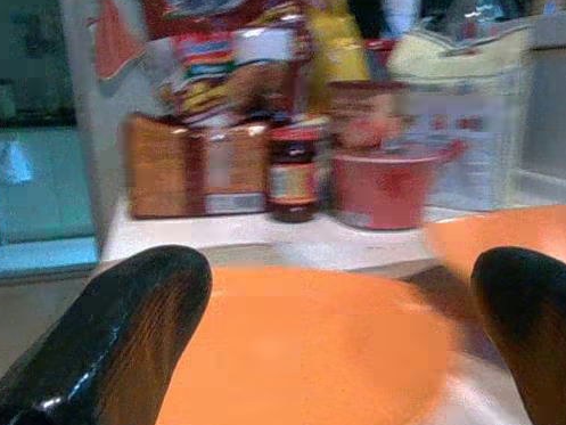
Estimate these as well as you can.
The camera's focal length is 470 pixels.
> Tell me the distance from the viewpoint to the spot at pixel (444, 39). Answer in cm.
56.8 cm
> From where this photo was taken, how far away is the spot at pixel (452, 130)? Answer in cm.
53.8 cm
> What's the distance to the spot at pixel (484, 5) from the camera position? Answer in cm.
62.0 cm
> The spot at pixel (499, 341) vs the spot at pixel (375, 205): is the first one nearer the camera? Return a boolean.
true
